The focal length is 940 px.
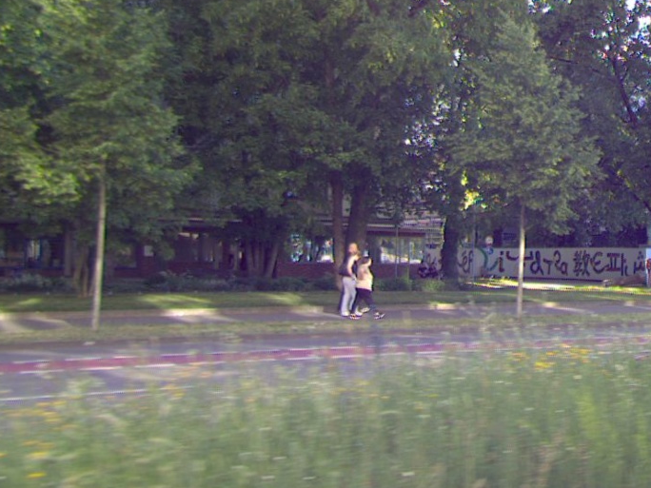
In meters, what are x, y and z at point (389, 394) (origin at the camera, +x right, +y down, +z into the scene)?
(0.42, 0.93, 6.10)

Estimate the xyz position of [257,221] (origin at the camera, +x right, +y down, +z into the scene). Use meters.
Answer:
(-3.07, -1.09, 47.29)

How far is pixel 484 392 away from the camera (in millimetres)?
5323

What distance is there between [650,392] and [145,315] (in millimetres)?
18551

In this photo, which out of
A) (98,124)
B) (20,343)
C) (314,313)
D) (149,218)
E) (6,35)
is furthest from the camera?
(149,218)

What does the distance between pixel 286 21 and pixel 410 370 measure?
21446mm

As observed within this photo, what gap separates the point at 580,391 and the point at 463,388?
796mm

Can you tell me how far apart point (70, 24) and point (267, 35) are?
8.28m

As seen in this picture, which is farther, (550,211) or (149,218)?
(149,218)

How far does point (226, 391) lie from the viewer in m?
5.73

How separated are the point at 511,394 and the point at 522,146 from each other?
17704 mm

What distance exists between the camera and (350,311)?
78.4 ft

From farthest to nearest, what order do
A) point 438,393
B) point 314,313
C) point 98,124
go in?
point 314,313, point 98,124, point 438,393

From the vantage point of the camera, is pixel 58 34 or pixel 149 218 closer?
pixel 58 34

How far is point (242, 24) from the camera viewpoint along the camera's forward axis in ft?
87.3

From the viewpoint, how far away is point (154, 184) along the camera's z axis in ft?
69.4

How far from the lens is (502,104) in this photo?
2287 cm

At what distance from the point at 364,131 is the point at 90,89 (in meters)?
8.33

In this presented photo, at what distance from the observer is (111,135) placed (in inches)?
796

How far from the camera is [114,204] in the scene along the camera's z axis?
2521 cm

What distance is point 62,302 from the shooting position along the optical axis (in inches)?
974

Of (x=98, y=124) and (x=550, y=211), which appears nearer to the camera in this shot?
(x=98, y=124)

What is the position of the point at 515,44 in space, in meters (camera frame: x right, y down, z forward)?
(4.70, -4.82, 23.03)
